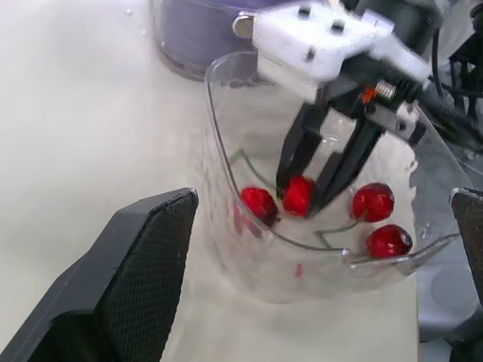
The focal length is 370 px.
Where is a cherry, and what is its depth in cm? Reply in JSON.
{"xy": [389, 241], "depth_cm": 24.0}
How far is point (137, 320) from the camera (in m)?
0.07
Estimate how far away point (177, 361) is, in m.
0.18
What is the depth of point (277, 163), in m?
0.29
